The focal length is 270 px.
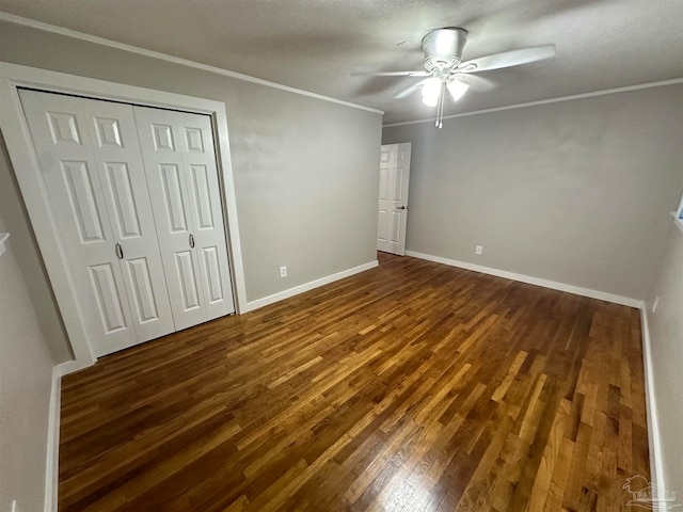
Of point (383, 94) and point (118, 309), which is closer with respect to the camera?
point (118, 309)

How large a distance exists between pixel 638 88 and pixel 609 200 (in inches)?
44.1

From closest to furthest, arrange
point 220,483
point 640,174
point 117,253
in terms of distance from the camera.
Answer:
point 220,483 < point 117,253 < point 640,174

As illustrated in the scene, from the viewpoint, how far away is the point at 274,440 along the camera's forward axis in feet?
5.01

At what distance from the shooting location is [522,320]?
281 cm

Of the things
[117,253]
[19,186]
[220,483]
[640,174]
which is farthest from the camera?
[640,174]

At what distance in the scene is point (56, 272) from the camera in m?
1.88

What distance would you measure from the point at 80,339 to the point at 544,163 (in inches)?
200

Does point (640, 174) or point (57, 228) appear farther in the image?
point (640, 174)

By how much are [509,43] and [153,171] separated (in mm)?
2807

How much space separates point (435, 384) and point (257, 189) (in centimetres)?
241

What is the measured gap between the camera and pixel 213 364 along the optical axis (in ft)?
7.06

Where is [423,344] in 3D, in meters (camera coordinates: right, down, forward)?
(0.73, 0.79, 2.41)

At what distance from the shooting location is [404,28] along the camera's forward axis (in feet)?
5.46

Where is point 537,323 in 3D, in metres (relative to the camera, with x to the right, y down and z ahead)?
(1.99, 0.69, 2.75)

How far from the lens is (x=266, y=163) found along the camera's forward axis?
2.82 meters

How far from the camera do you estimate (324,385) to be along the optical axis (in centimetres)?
193

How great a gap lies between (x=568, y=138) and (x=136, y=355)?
16.5 ft

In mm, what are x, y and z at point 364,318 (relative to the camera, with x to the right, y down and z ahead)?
(243, 660, 2855)

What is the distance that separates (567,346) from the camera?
2383 mm

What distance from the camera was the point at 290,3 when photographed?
1.43m

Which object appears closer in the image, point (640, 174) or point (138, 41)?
point (138, 41)

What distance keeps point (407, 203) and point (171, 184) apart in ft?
12.0
